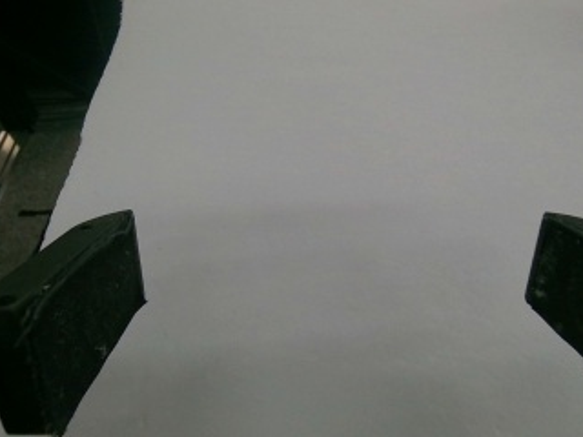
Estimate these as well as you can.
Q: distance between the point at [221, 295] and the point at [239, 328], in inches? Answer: 0.6 inches
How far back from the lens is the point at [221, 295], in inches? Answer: 5.8 inches
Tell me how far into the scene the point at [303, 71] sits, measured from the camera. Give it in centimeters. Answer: 23.2 centimeters
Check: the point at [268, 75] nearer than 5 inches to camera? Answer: no
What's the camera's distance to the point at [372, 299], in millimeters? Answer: 144 millimeters
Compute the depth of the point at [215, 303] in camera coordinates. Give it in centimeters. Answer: 14.5 centimeters
